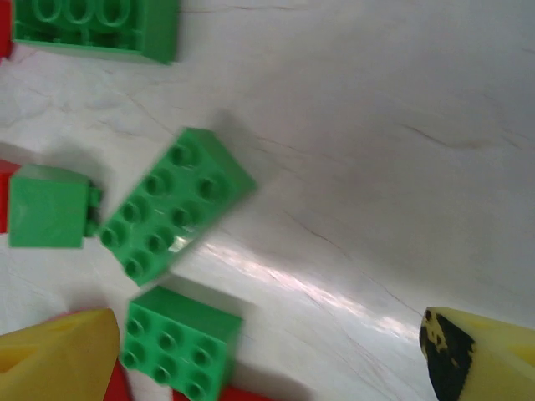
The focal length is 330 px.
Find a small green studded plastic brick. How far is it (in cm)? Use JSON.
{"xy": [196, 181], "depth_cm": 11.8}
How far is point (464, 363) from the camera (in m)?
0.074
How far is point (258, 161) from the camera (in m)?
0.132
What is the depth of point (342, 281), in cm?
12.8
